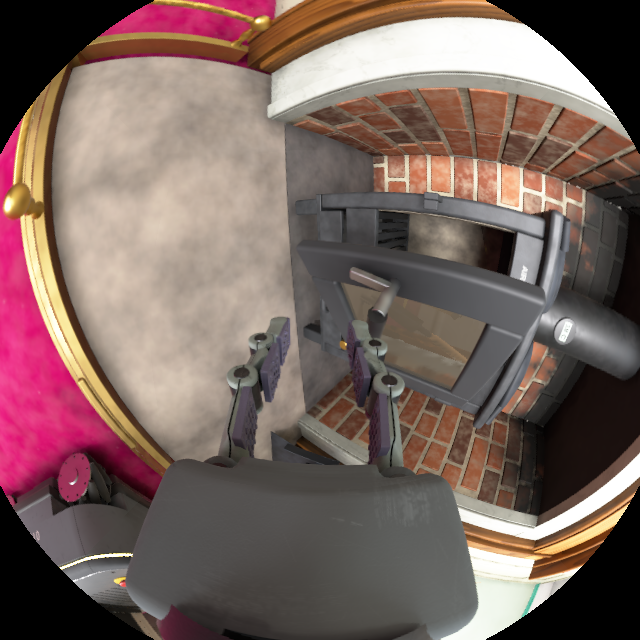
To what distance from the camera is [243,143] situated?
286 mm

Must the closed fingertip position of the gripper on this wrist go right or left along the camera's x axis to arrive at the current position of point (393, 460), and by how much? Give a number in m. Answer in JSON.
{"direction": "right", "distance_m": 0.028}

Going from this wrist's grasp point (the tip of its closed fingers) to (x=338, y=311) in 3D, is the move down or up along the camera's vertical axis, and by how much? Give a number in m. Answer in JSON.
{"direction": "up", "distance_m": 0.029}

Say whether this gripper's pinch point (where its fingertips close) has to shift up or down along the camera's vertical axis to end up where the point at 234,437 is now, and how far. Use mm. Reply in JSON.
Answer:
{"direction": "down", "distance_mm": 24}

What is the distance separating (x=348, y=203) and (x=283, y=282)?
226 millimetres

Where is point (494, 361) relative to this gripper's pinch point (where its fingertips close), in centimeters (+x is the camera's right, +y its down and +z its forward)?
(18.5, 2.7, 3.5)

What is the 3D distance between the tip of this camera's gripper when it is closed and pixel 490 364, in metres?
0.194

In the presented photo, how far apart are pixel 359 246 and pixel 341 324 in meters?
0.159

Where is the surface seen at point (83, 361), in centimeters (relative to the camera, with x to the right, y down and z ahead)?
(-33.9, 5.9, 17.2)

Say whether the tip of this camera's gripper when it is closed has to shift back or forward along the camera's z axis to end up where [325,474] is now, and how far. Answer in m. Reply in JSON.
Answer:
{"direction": "back", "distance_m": 0.094}

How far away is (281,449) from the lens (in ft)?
2.000

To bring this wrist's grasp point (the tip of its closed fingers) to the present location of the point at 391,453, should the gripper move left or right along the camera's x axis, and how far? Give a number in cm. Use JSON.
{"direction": "right", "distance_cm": 2.7}

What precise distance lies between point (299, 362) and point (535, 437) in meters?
0.981

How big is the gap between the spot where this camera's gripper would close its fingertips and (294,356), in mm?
463

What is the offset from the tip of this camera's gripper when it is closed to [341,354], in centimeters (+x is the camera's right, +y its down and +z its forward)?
(5.3, 6.5, 37.0)

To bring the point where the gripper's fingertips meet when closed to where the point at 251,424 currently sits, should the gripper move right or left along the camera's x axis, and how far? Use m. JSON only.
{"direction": "left", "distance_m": 0.028}

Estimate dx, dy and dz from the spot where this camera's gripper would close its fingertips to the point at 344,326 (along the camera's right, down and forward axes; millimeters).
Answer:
(39, -7, 191)

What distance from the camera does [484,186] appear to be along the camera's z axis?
0.421m

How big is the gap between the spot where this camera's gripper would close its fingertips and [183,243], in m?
0.293

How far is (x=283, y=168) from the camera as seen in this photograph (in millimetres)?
373
